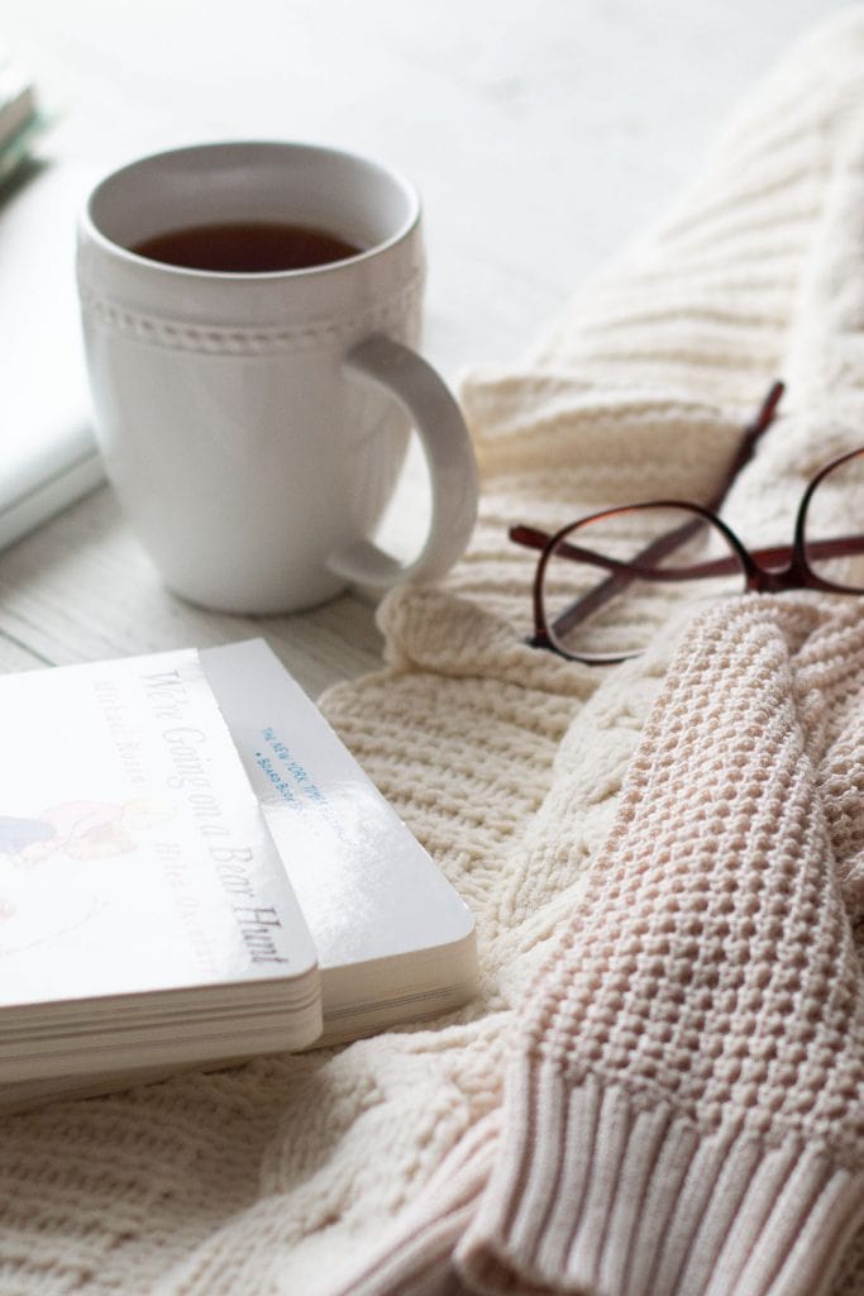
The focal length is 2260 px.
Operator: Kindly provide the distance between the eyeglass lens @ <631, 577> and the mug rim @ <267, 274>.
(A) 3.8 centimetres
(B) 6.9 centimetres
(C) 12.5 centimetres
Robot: (C) 12.5 centimetres
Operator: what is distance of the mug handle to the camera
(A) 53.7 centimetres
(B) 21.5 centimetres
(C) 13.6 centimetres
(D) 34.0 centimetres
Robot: (A) 53.7 centimetres
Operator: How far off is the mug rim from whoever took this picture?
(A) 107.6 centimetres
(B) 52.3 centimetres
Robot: (B) 52.3 centimetres
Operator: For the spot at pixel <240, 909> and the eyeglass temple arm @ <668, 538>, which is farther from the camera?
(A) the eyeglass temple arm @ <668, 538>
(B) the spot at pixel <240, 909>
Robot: (A) the eyeglass temple arm @ <668, 538>
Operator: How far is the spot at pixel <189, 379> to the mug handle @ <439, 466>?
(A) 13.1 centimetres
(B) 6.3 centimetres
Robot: (B) 6.3 centimetres
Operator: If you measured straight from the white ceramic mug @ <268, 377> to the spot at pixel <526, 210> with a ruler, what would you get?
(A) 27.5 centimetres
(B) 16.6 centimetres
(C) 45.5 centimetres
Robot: (A) 27.5 centimetres
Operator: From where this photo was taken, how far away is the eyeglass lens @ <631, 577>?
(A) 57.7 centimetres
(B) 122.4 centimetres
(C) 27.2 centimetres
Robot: (A) 57.7 centimetres
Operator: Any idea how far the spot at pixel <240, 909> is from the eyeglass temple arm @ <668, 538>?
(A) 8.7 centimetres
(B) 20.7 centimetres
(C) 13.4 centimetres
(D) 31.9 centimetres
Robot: (B) 20.7 centimetres
